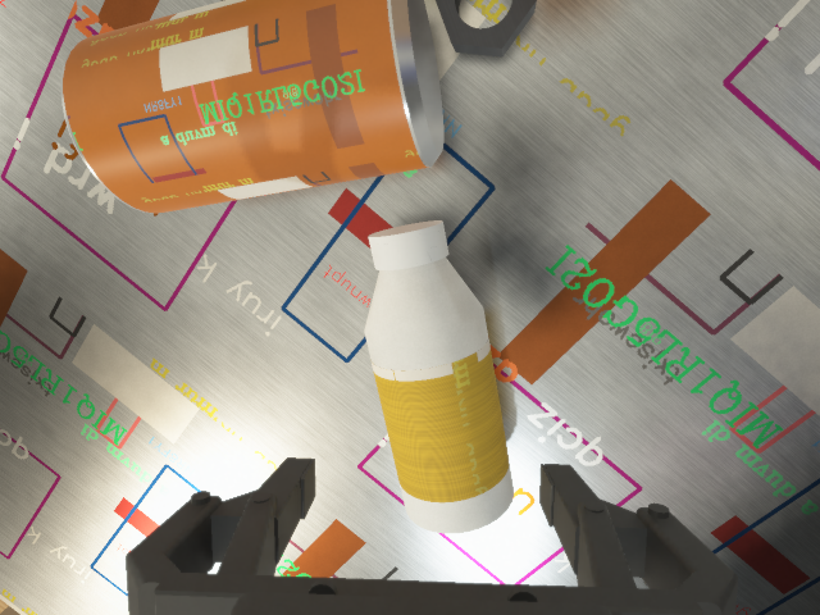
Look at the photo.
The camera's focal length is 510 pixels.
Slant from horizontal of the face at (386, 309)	39°
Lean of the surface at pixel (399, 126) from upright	53°
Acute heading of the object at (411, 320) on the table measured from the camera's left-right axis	79°
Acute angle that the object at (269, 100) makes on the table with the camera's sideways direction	9°
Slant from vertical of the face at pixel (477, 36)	90°
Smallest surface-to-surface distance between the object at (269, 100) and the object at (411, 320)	21 millimetres
